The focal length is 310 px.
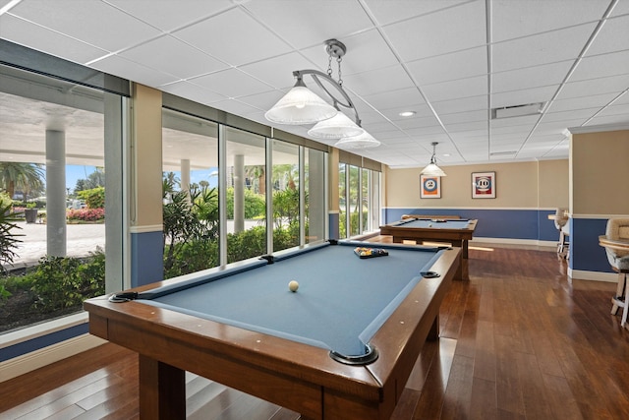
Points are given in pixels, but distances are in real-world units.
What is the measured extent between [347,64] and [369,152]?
491cm

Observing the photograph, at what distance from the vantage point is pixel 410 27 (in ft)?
6.36

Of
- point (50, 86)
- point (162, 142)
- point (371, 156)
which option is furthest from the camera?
point (371, 156)

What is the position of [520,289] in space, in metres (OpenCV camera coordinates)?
(2.77, 1.07, 4.18)

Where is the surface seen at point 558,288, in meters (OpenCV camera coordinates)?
(3.32, 1.07, 4.21)

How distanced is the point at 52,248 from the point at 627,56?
4.82 m

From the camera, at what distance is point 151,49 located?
7.35 feet

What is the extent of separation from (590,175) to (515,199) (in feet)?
13.4

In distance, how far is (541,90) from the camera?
3.04 metres

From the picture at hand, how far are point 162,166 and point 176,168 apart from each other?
0.47 metres

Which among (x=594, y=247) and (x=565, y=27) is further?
(x=594, y=247)

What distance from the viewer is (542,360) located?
235 cm

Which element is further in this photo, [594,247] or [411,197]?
[411,197]

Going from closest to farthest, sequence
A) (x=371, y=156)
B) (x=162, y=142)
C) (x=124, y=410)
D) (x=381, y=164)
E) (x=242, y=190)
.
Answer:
(x=124, y=410) → (x=162, y=142) → (x=242, y=190) → (x=371, y=156) → (x=381, y=164)

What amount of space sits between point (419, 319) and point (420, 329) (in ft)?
0.12

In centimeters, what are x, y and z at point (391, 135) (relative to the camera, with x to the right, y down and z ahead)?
(129, -124, 517)

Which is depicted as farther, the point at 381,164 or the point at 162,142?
the point at 381,164

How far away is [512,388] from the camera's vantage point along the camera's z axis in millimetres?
2018

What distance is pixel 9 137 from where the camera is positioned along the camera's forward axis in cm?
239

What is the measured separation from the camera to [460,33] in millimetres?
2016

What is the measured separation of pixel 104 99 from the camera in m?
2.91

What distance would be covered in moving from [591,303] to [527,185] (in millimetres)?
5681

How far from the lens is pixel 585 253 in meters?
4.73
